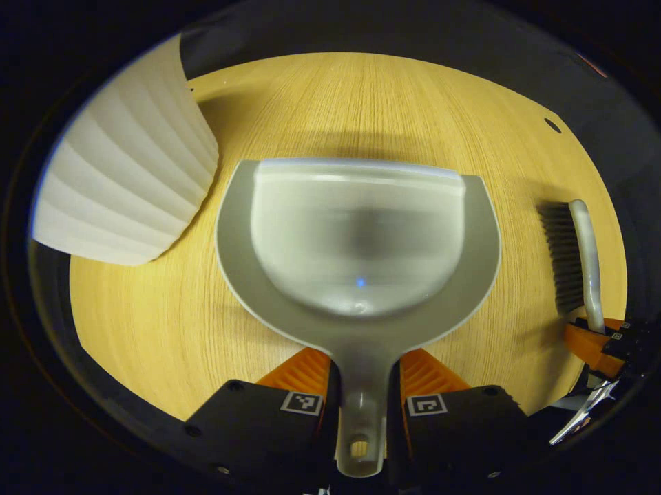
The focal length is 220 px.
* **farther target (the spot at pixel (407, 381), the spot at pixel (328, 235)):** the spot at pixel (328, 235)
* **the spot at pixel (313, 226) observed depth:** 13.9 centimetres
* **the spot at pixel (301, 193) depth from viewpoint:** 14.1 centimetres
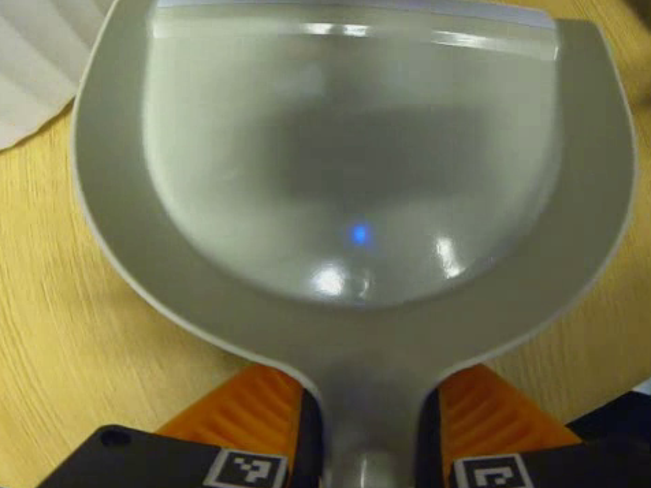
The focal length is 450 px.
* **the spot at pixel (294, 398) observed depth:** 10.7 centimetres
* **the spot at pixel (261, 108) depth from viewpoint:** 12.6 centimetres
